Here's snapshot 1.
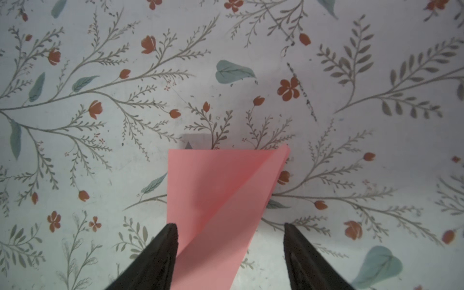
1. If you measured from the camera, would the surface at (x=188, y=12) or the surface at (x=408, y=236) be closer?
The surface at (x=408, y=236)
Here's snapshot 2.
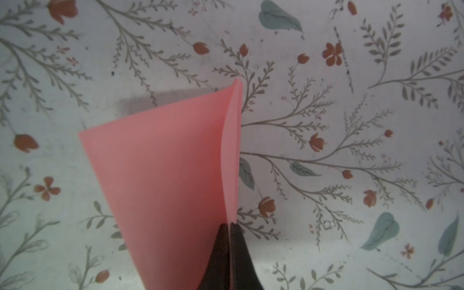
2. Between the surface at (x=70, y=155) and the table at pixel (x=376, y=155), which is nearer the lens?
The surface at (x=70, y=155)
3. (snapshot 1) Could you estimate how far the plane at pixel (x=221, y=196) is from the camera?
~119 mm
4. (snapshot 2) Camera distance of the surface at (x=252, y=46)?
~108 mm
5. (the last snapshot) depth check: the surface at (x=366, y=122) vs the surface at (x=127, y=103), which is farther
The surface at (x=366, y=122)
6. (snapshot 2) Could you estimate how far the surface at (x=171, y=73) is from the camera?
~100 mm
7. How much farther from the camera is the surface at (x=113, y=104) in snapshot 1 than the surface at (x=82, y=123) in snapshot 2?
53 mm
